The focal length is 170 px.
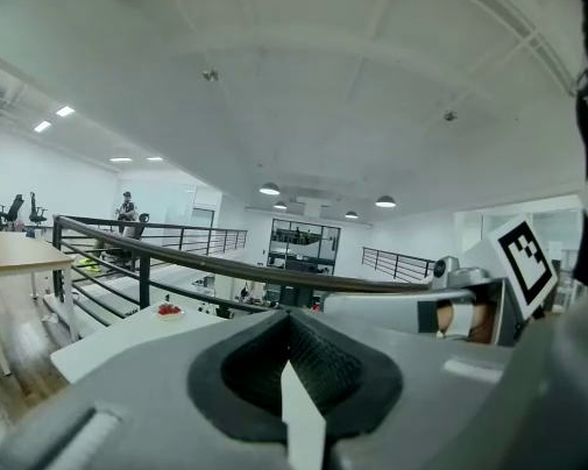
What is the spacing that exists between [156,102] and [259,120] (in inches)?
83.28

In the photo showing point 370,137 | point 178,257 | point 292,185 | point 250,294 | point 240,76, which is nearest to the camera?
point 178,257

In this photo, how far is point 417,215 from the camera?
5.358 metres

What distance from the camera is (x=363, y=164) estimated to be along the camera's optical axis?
14.551 feet

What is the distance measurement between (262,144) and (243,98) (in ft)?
5.170

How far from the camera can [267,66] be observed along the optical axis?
2059 millimetres

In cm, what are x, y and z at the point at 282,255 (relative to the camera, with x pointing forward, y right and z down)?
(862.5, -57.3, 100.9)

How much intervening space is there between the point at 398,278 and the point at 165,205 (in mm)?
8450

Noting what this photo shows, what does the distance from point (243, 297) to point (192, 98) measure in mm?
7939

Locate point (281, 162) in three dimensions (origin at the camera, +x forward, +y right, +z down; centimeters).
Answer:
(509.7, -38.5, -222.3)

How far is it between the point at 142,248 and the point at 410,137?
4.541 metres

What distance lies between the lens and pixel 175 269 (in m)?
3.292

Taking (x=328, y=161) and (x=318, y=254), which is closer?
(x=328, y=161)

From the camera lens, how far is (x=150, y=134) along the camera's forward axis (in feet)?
6.538

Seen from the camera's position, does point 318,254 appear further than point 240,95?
Yes

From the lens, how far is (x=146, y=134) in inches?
75.42

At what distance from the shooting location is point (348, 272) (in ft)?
28.229

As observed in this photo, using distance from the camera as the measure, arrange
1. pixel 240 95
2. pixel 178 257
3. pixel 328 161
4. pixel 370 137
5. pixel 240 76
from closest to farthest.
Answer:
pixel 178 257 < pixel 240 76 < pixel 240 95 < pixel 370 137 < pixel 328 161

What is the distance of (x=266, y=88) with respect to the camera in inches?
99.31

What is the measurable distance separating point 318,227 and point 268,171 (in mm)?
3927

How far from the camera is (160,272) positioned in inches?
113.36

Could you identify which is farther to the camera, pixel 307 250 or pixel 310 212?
pixel 307 250

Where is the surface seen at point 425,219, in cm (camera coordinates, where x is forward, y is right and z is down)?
(489.8, 421.1, -47.0)
